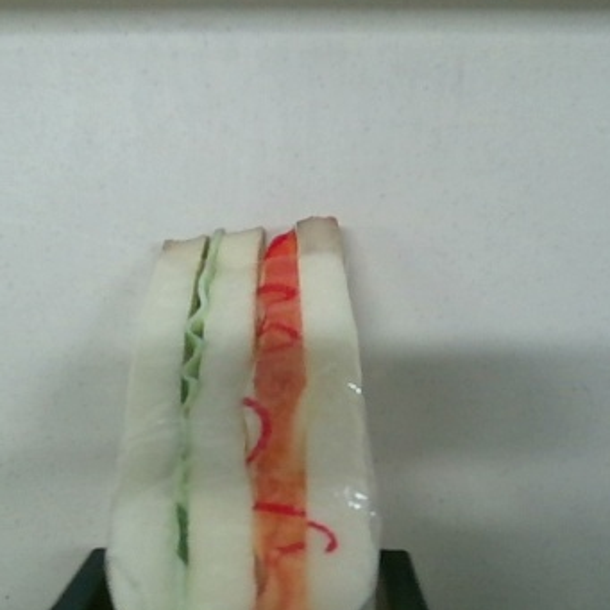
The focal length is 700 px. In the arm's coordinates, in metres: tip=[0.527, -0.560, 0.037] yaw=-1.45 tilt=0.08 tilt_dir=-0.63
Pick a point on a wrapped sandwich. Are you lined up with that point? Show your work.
Wrapped sandwich: at (253, 528)
Where the gripper would land: (253, 578)
Error right in the image ≈ 0.001 m
Error up in the image ≈ 0.025 m
Image right, in the arm's axes = (cos(yaw), sin(yaw)) = (cos(-1.45), sin(-1.45)) = (0.121, -0.993)
Image up, in the arm's axes = (-sin(yaw), cos(yaw)) = (0.993, 0.121)
Move = error right * image right + error up * image up = 0.001 * (0.121, -0.993) + 0.025 * (0.993, 0.121) = (0.025, 0.002) m
New position = tip + move = (0.527, -0.560) + (0.025, 0.002) = (0.552, -0.558) m
Length of the move = sqrt(0.025^2 + 0.002^2) = 0.025 m
Lined up (within 0.02 m)? 0.025 >= 0.02, so no
